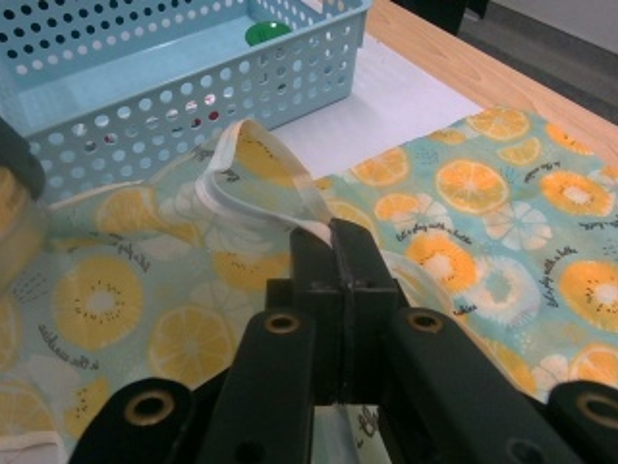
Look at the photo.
Prompt: Give the depth of the point at (570, 103) relative to the camera.
Response: Approx. 40.1 centimetres.

Prompt: Work out how far the point at (62, 68) is from the camera's viewpoint.
Response: Approx. 40.5 centimetres.

Prompt: Measure the straight-line distance from the point at (62, 68) to the point at (323, 354).
Response: Approx. 44.9 centimetres.

Prompt: Depth of the point at (532, 53) minus depth of the point at (323, 354)?
Response: Approx. 146.7 centimetres.

Prompt: How much distance lies between the point at (543, 310) and the point at (37, 176), point to point?
Response: Approx. 26.8 centimetres.

Prompt: Who's closer to the camera, the point at (37, 176) or the point at (70, 155)?
Response: The point at (37, 176).

Prompt: how far is the point at (570, 103) from the point at (532, 53) in real life
Response: Approx. 138.2 centimetres.

Prompt: What's the distance to the point at (543, 310) from the camera position?
Response: Approx. 25.0 centimetres.

